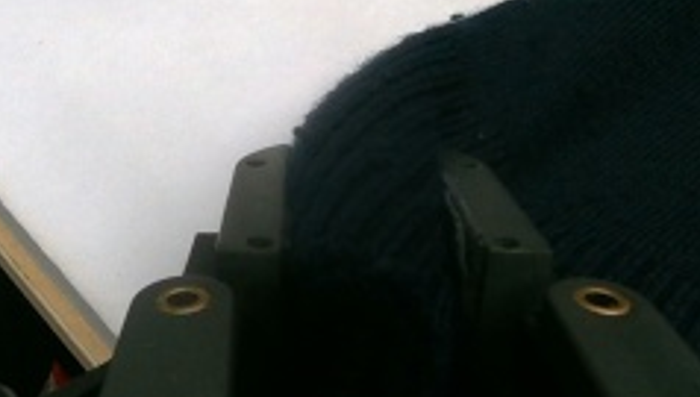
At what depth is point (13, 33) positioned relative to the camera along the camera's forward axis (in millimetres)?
142

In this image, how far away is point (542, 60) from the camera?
160 millimetres

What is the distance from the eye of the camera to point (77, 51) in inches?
5.62

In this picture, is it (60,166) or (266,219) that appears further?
(60,166)

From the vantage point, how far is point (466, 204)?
93mm

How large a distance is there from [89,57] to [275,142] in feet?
0.157

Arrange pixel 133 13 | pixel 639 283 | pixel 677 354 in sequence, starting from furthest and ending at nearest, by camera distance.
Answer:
1. pixel 133 13
2. pixel 639 283
3. pixel 677 354

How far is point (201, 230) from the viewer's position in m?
0.122

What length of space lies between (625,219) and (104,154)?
0.110 m

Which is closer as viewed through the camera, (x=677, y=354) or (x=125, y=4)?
(x=677, y=354)

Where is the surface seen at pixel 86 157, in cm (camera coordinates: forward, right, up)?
(13.1, -5.5, 0.9)

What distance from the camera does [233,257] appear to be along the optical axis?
7.9 centimetres

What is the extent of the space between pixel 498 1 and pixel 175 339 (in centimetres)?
13.9

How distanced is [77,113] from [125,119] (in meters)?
0.010

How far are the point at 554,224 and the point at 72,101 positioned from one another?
10.6cm

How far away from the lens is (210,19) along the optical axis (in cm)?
15.4

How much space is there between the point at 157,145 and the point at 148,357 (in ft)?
0.266

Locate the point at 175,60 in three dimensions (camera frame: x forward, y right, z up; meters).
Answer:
(0.146, -0.041, 0.032)

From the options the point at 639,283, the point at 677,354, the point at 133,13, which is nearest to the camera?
the point at 677,354

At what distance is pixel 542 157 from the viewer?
0.146 meters

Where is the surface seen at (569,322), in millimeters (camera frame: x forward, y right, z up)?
(71, 23, -13)

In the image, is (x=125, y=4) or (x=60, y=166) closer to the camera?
(x=60, y=166)

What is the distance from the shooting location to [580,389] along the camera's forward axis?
6.5 cm
